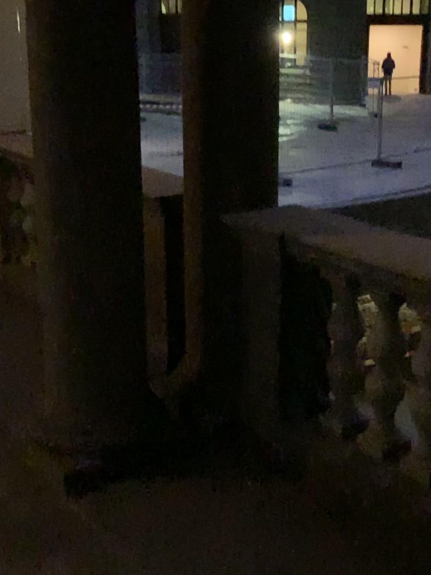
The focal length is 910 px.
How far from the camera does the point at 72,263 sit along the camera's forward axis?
3.47 meters

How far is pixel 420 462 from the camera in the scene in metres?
3.13

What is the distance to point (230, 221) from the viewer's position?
378cm

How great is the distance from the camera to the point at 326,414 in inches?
139

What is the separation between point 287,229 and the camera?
344 cm

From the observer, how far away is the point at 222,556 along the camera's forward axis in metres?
3.12

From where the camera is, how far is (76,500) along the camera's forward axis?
350 centimetres

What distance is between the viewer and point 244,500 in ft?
11.4

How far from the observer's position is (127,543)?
3.21 metres
